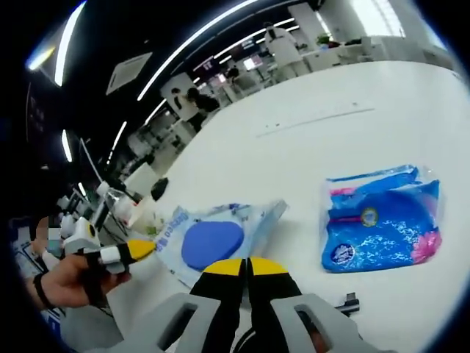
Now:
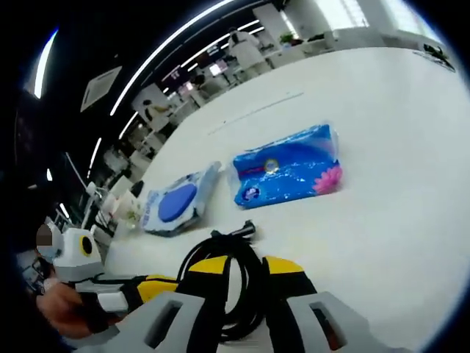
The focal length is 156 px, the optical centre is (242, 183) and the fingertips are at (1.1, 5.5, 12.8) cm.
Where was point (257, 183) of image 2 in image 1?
[350, 238]
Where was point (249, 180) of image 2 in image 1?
[340, 233]
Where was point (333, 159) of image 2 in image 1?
[434, 224]
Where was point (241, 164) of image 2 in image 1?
[336, 210]
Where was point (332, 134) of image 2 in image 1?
[439, 192]
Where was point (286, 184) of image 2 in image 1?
[384, 246]
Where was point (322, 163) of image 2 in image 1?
[420, 223]
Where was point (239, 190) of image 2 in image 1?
[327, 245]
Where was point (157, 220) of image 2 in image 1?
[179, 259]
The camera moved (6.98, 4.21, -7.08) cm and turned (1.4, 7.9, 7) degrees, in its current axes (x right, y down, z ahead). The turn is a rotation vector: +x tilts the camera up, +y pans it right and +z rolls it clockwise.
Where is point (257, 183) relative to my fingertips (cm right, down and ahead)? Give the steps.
Match in image 1: (350, 238)
Lens distortion: too large to triangulate
Depth by eye ≈ 19.3 cm
Right of the camera = (x − centre x) × depth ÷ focal length = (257 − 242) × 19.3 ÷ 156 = 1.9 cm
Down from the camera = (y − centre y) × depth ÷ focal length = (183 − 183) × 19.3 ÷ 156 = 0.0 cm
From the fingertips = (right, down, depth) − fingertips = (1.9, 0.0, 19.3) − (1.1, 5.5, 12.8) = (0.8, -5.5, 6.5) cm
Between the fingers? no
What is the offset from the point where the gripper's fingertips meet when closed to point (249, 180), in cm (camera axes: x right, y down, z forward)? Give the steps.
Match in image 1: (340, 233)
Lens distortion: too large to triangulate
Depth by eye ≈ 20.1 cm
Right of the camera = (x − centre x) × depth ÷ focal length = (249 − 242) × 20.1 ÷ 156 = 0.9 cm
Down from the camera = (y − centre y) × depth ÷ focal length = (180 − 183) × 20.1 ÷ 156 = -0.4 cm
From the fingertips = (right, down, depth) − fingertips = (0.9, -0.4, 20.1) − (1.1, 5.5, 12.8) = (-0.2, -5.9, 7.3) cm
Between the fingers? no
